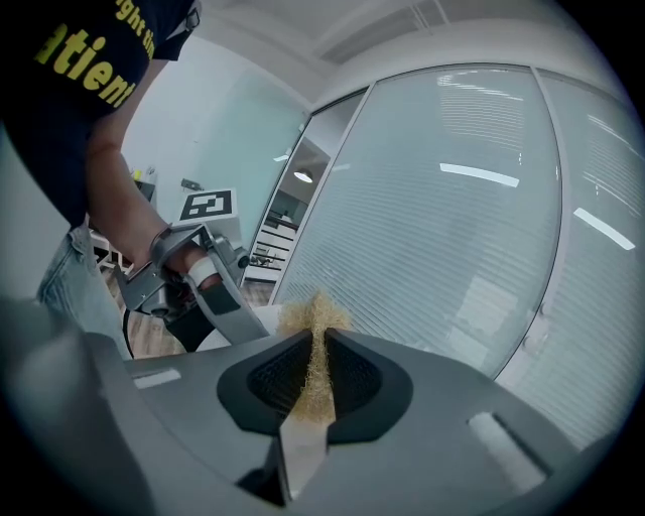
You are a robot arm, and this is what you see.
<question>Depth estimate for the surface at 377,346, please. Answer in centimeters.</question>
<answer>Approx. 7.5 centimeters.</answer>
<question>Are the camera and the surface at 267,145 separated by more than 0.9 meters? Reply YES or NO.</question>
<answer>YES.</answer>
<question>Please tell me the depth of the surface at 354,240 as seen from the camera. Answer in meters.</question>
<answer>Approx. 0.659 meters.</answer>
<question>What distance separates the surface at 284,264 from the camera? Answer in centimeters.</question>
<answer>Approx. 101.6 centimeters.</answer>
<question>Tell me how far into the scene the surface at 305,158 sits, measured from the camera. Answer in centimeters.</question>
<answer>Approx. 220.5 centimeters.</answer>
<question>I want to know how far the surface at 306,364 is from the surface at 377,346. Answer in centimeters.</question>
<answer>Approx. 5.5 centimeters.</answer>
